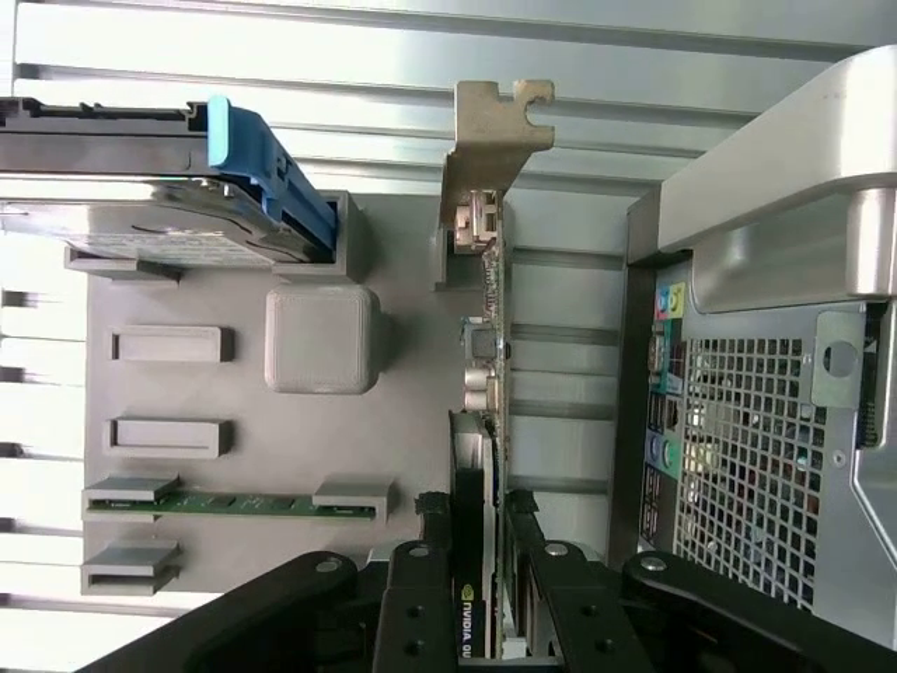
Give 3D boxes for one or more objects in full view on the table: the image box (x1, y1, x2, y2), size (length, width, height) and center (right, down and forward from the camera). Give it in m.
1. gray plastic holder: [81, 540, 179, 596]; [0.037, 0.019, 0.023]; [-0.155, 0.113, 0.269] m
2. gray plastic holder: [81, 475, 181, 523]; [0.036, 0.017, 0.026]; [-0.156, 0.079, 0.269] m
3. gray plastic holder: [313, 475, 392, 526]; [0.037, 0.015, 0.021]; [-0.046, 0.078, 0.271] m

